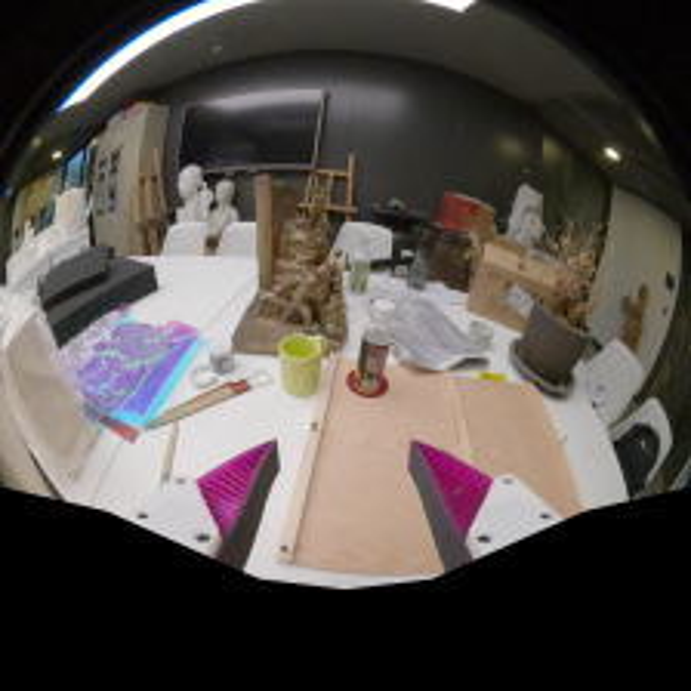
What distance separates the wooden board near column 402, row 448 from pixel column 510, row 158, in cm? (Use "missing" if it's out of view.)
290.0 cm.
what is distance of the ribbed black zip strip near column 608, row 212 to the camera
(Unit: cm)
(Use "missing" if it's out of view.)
missing
